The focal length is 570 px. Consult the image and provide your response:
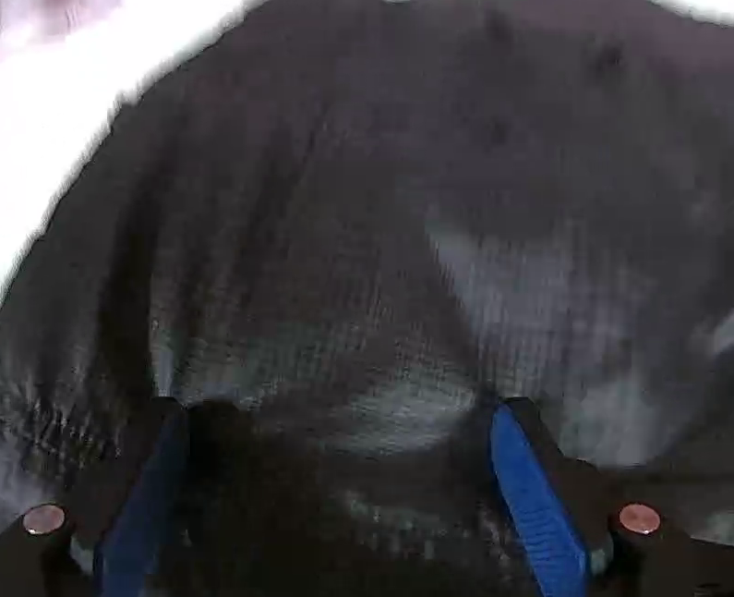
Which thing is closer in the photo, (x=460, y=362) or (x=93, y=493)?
(x=93, y=493)

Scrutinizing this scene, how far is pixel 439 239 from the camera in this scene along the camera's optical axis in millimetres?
140

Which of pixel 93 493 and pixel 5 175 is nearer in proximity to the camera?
pixel 93 493

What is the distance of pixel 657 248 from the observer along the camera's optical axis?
14.0cm

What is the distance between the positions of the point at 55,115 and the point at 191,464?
217mm

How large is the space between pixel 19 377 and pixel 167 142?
0.262ft

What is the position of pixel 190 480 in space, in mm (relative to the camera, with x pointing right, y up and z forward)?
(-36, -38, 108)

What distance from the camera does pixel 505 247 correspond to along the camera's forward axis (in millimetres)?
138

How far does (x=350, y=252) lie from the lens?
0.136 meters

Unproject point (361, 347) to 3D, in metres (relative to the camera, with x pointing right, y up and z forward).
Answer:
(-0.001, -0.010, 0.123)

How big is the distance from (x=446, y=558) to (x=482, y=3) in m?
0.206

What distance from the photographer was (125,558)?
0.233 feet

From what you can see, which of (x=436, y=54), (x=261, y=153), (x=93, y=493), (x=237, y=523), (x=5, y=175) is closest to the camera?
(x=93, y=493)

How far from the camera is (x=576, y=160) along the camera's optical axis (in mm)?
156

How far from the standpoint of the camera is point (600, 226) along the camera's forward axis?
0.467ft

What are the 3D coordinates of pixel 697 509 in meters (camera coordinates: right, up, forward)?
(0.072, -0.047, 0.103)

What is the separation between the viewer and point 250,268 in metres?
0.132

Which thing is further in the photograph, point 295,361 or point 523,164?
point 523,164

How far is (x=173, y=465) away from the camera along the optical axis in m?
0.098

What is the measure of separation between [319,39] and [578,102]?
0.308 ft

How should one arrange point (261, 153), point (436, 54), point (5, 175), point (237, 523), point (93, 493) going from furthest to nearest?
1. point (5, 175)
2. point (436, 54)
3. point (261, 153)
4. point (237, 523)
5. point (93, 493)

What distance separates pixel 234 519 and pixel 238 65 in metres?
0.145

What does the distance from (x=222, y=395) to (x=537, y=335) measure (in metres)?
0.072
